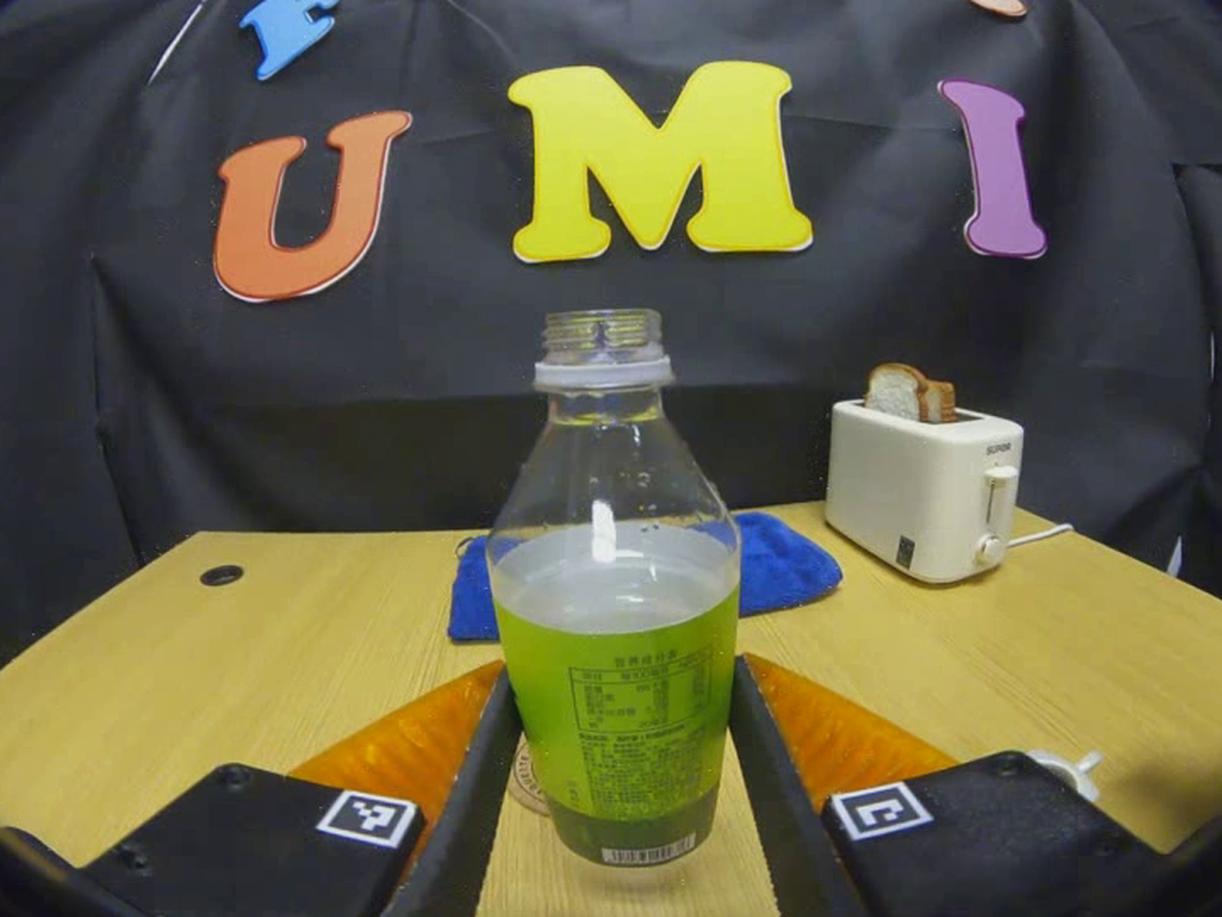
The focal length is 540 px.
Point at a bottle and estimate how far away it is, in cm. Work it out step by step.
Position in the image: (611, 542)
Edge pixels: (493, 587), (737, 587)
Apparent size = 737 - 493 = 244 px
True size ≈ 4.9 cm
Depth = focal length · true size / apparent size = 540 · 4.9 / 244 = 10.8 cm
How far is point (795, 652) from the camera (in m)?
0.328
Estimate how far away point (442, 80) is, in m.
0.515
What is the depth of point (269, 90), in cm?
51.1
